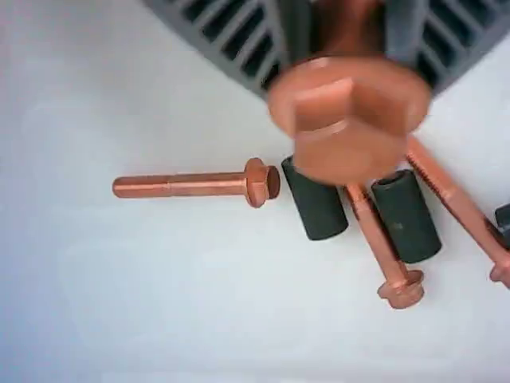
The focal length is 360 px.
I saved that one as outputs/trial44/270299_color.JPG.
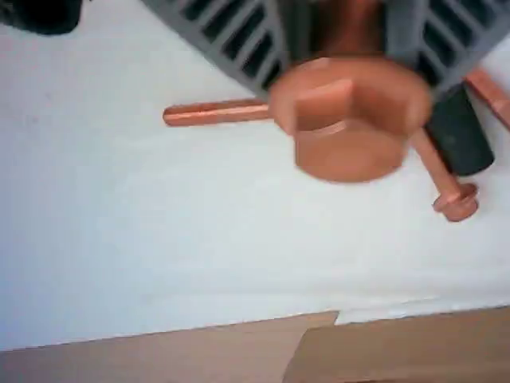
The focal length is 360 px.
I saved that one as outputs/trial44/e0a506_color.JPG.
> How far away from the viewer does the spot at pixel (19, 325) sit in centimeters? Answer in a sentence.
That's 25.9 cm.
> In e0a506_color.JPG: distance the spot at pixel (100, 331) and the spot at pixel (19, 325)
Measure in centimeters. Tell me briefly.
Best guess: 5.7 cm.
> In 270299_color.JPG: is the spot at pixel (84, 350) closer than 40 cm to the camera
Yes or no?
Yes
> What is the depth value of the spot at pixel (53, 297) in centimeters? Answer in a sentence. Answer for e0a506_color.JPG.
The depth is 27.2 cm.
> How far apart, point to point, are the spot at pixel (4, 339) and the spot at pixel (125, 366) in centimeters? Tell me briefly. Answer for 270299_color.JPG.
9.2 cm or so.
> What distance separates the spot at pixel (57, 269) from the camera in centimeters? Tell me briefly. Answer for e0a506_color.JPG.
27.8 cm or so.
